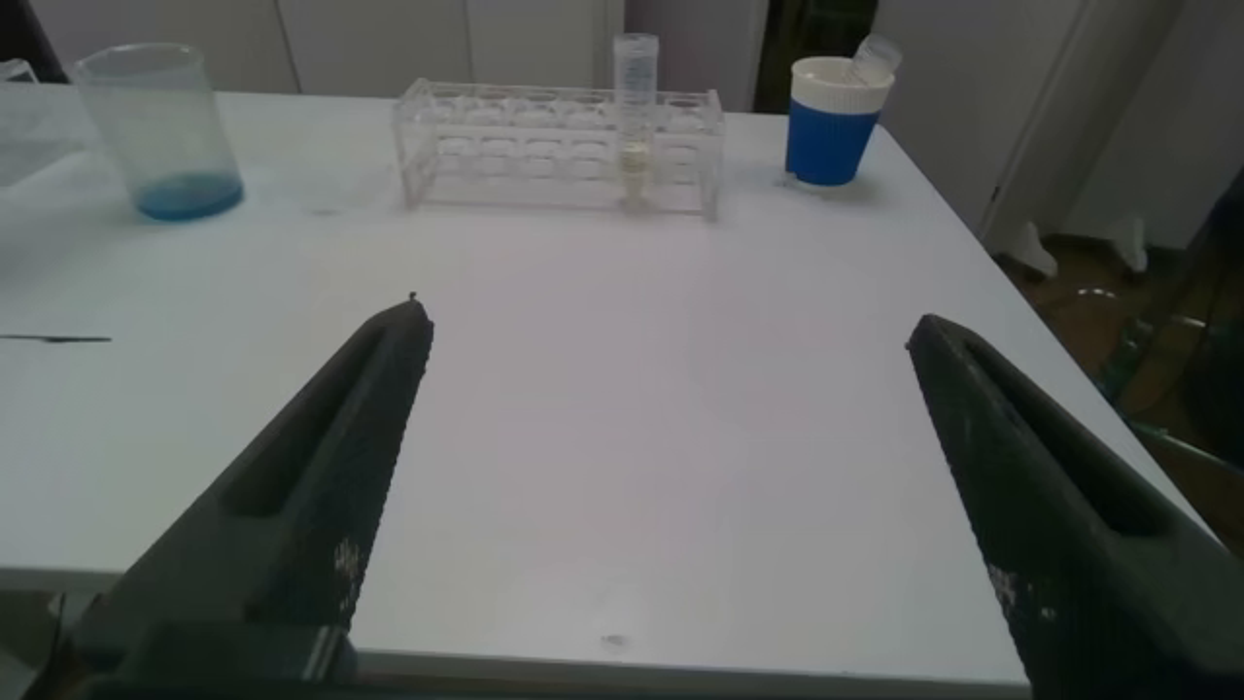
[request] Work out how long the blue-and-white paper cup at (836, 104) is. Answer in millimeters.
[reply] 97
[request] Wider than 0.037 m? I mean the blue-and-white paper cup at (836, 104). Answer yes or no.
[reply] Yes.
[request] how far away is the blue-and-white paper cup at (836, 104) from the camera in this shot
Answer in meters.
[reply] 0.472
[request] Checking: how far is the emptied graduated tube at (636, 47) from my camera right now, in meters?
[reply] 0.424
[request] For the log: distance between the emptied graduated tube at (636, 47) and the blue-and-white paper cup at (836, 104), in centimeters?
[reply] 16.0
